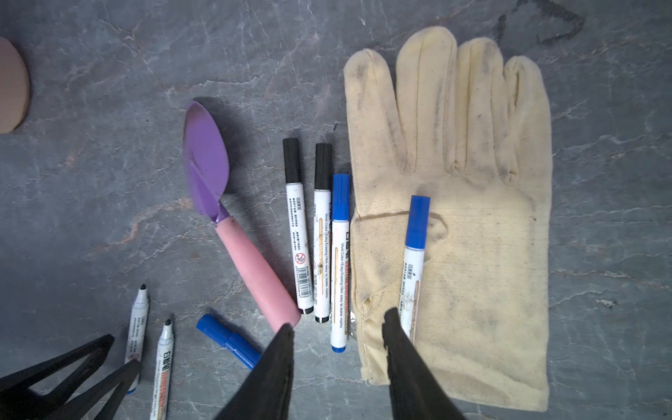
<question>Would a robot that believes the pink handle located at (276, 303) is further left than the blue cap located at (418, 215) in this view be mistaken? Answer in JSON.</question>
<answer>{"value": "no"}</answer>
<question>Reading the image from left to right, which do you come to first, the blue cap located at (418, 215) or the pink handle located at (276, 303)? Answer in JSON.</question>
<answer>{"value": "the pink handle"}</answer>
